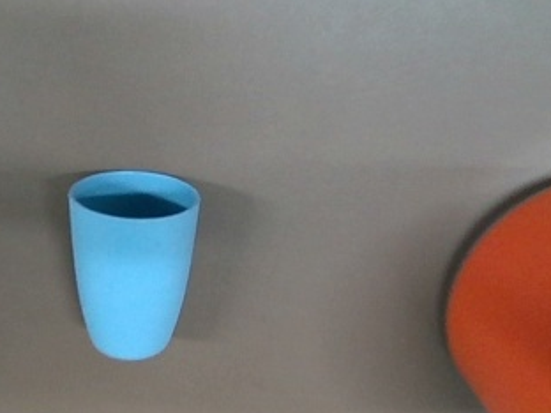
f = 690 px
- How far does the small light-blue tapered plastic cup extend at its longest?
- Roughly 12.0 centimetres at its longest.
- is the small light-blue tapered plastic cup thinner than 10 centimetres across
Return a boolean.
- True
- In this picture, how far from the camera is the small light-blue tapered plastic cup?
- It's 39.5 centimetres away.
